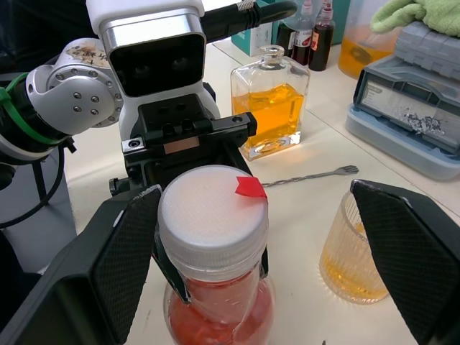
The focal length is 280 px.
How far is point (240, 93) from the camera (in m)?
0.353
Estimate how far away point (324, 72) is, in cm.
59.5
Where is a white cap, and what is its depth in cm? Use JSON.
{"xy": [213, 226], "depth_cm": 9.0}
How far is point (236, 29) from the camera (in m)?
0.139
